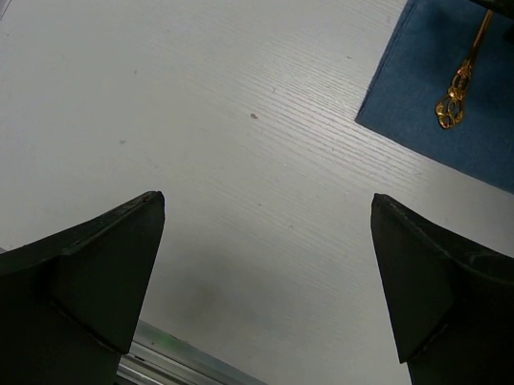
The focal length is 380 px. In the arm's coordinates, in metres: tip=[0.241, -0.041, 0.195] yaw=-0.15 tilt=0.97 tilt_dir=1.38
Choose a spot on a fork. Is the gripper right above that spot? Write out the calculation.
Fork: at (451, 107)
Where the gripper would land: (263, 196)
Error right in the picture: about 0.169 m
Error up in the picture: about 0.080 m
Picture right, in the arm's axes = (cos(yaw), sin(yaw)) = (cos(-0.15), sin(-0.15)) = (0.989, -0.149)
Picture up, in the arm's axes = (-sin(yaw), cos(yaw)) = (0.149, 0.989)
Move = error right * picture right + error up * picture up = 0.169 * (0.989, -0.149) + 0.080 * (0.149, 0.989) = (0.179, 0.054) m
Goal = tip + move = (0.241, -0.041) + (0.179, 0.054) = (0.420, 0.013) m
Distance to move = sqrt(0.179^2 + 0.054^2) = 0.187 m
Lined up (within 0.02 m)? 0.187 >= 0.02, so no
